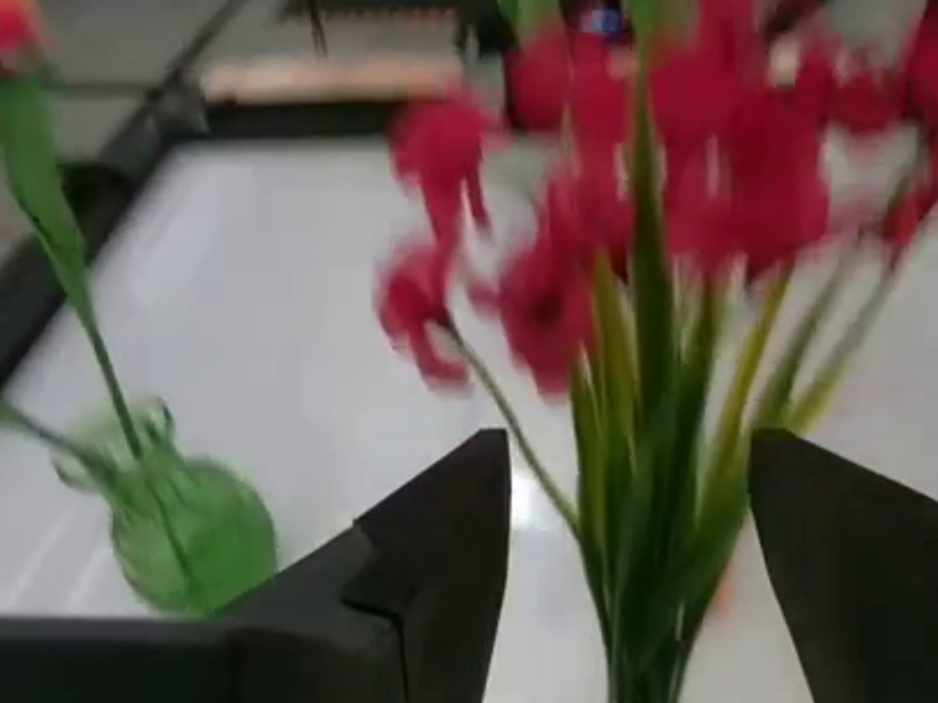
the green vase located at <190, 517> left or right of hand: left
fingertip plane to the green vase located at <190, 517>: 8.3 inches
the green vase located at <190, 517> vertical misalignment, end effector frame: 5.7 inches down
